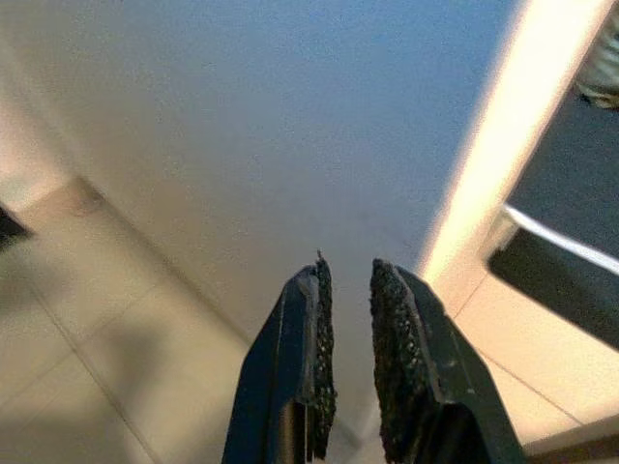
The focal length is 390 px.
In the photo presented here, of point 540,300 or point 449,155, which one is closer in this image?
point 449,155

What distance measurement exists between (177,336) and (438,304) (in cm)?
87.7

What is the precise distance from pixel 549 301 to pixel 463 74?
786mm

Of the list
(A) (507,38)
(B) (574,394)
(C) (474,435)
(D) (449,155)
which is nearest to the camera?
(C) (474,435)

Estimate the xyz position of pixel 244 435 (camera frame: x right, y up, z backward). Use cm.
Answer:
(-1.0, -3.4, -6.4)

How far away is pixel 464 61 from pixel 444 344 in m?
0.11

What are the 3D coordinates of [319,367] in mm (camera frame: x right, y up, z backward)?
(2, -27, -74)

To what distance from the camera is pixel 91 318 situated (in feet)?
3.03

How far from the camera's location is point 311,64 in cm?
20.4

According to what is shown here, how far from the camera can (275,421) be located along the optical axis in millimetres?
64

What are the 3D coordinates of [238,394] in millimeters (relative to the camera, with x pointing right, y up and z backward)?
(-12, -31, -71)

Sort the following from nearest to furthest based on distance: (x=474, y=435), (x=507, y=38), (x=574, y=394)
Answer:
1. (x=474, y=435)
2. (x=507, y=38)
3. (x=574, y=394)

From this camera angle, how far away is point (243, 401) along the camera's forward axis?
0.07 meters

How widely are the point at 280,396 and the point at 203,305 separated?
0.89 metres

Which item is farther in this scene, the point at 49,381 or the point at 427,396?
the point at 49,381

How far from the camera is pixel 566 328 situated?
2.732 feet

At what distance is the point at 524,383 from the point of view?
0.78m

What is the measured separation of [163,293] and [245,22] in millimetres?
830

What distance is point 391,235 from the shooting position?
250mm

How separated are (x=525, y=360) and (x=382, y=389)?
0.87 m

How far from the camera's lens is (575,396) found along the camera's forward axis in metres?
0.76

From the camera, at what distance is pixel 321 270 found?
10.2 centimetres

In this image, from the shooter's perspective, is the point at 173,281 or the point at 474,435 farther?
the point at 173,281
